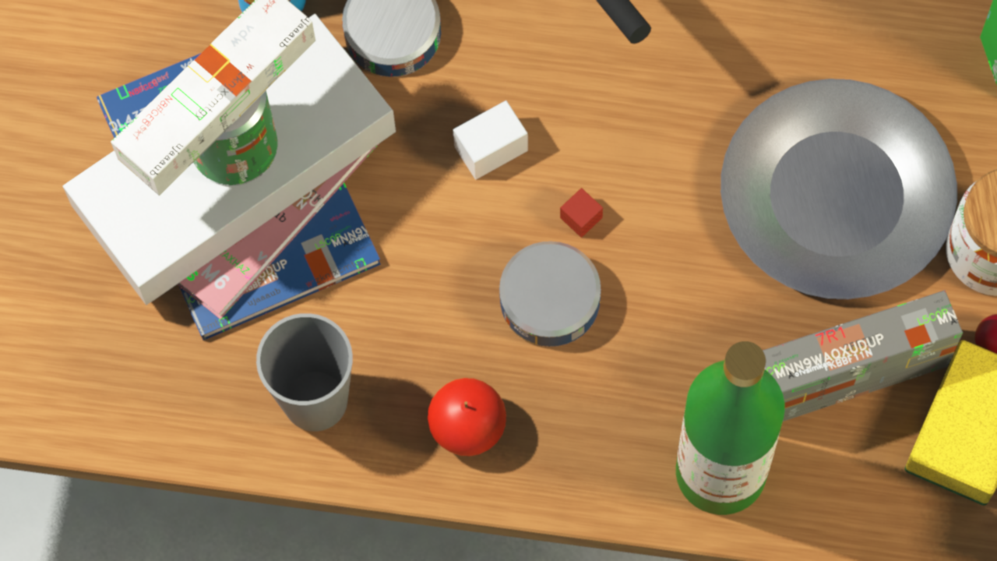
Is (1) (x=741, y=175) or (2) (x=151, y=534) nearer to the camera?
(1) (x=741, y=175)

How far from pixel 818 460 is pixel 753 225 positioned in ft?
0.688

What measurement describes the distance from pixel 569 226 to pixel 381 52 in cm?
22.2

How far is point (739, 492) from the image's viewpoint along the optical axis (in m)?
2.289

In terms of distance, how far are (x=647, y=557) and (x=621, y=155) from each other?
29.45 inches

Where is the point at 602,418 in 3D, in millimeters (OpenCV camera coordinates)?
(87, 116, 2381)

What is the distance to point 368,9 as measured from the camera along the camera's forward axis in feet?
8.102

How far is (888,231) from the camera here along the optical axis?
2427mm

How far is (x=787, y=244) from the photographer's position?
2.422 meters

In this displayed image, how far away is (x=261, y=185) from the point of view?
2371 mm

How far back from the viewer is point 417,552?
308.8 centimetres

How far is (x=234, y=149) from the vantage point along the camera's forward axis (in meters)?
2.296

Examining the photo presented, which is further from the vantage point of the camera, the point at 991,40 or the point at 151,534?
the point at 151,534

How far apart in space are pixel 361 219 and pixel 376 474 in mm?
223

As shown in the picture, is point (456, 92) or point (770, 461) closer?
point (770, 461)

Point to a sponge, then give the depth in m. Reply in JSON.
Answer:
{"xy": [962, 428], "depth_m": 2.331}

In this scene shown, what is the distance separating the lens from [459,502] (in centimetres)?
235.8

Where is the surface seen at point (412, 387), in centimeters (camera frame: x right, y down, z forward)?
(-7.2, 9.0, 239.2)
